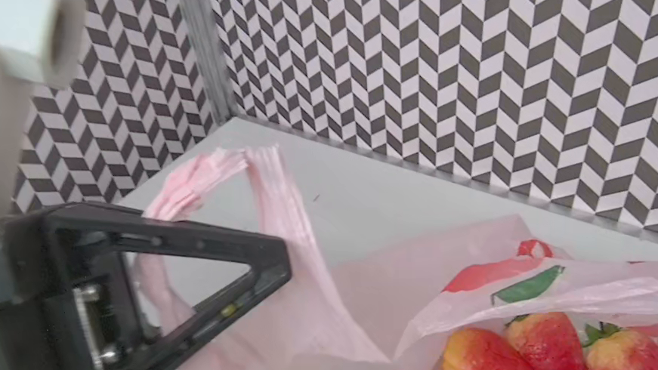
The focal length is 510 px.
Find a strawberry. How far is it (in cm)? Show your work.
Location: (542, 335)
Opposite edges: (531, 368), (577, 335)
Span in pixels = sqrt((577 - 531)^2 + (368 - 335)^2) = 57 px
Real span ≈ 4.2 cm
Distance from the camera = focal length * real span / span in pixels = 510 * 4.2 / 57 = 37.6 cm
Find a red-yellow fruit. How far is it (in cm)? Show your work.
Location: (486, 367)
Opposite edges: (442, 362), (526, 362)
Span in pixels = 526 - 442 = 84 px
Real span ≈ 6.3 cm
Distance from the camera = focal length * real span / span in pixels = 510 * 6.3 / 84 = 38.2 cm
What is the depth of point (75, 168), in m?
0.673
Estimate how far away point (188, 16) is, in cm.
71.5
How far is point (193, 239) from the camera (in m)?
0.186
